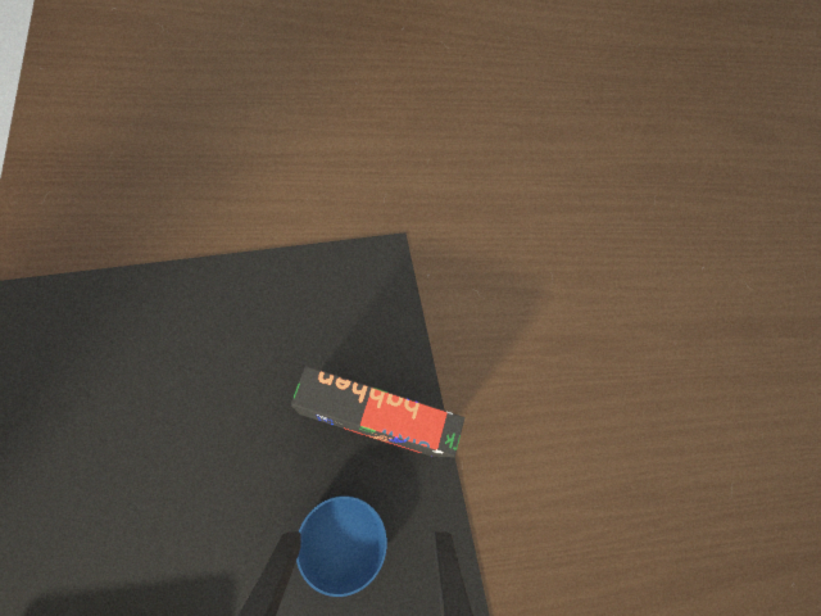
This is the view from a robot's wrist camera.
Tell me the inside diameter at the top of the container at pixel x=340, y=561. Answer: roughly 5.1 cm
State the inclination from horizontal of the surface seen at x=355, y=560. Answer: roughly 0°
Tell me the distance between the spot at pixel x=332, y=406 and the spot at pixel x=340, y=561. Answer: roughly 11.2 cm
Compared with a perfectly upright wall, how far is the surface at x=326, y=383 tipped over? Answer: roughly 90°
